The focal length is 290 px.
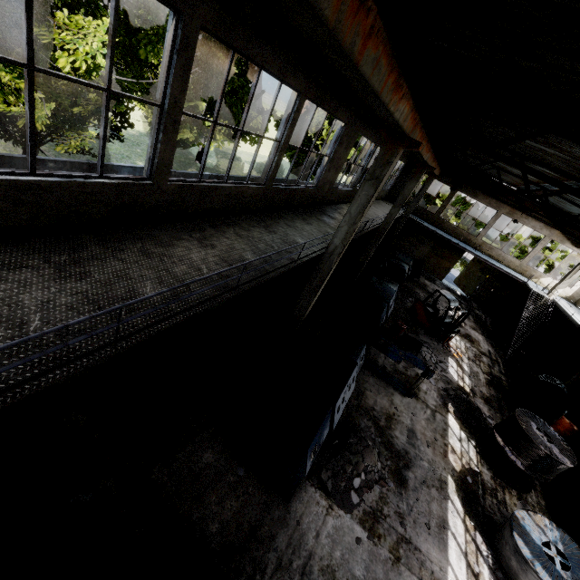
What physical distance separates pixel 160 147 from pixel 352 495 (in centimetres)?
916

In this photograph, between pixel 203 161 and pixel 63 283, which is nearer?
pixel 63 283

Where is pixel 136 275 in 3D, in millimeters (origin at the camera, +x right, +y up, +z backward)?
(-2468, 226, -4660)

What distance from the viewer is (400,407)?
1108 centimetres

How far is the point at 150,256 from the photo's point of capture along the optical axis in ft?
17.2

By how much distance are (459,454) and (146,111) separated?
2210 centimetres

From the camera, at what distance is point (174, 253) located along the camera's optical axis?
5633mm

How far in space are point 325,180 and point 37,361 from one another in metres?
12.0

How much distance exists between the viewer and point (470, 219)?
45781mm

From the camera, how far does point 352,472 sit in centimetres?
789

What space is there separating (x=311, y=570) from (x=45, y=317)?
6.81 metres

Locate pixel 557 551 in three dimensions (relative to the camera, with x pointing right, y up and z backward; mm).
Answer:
(7027, -6860, -7609)

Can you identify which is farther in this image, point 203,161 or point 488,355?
point 488,355

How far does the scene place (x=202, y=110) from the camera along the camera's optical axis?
1802 centimetres

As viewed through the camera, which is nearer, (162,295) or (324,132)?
(162,295)

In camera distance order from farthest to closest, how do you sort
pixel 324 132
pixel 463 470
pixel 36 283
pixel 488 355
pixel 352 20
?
pixel 324 132
pixel 488 355
pixel 463 470
pixel 36 283
pixel 352 20

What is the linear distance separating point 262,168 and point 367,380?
34354 mm

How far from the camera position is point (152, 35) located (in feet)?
26.8

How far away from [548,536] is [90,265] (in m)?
12.6

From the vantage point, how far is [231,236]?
7320 mm

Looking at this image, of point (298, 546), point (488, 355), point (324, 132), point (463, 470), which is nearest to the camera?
point (298, 546)

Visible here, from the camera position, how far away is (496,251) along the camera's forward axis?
25.7m

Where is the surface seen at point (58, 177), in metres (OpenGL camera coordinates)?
(-3.40, 1.66, -4.26)
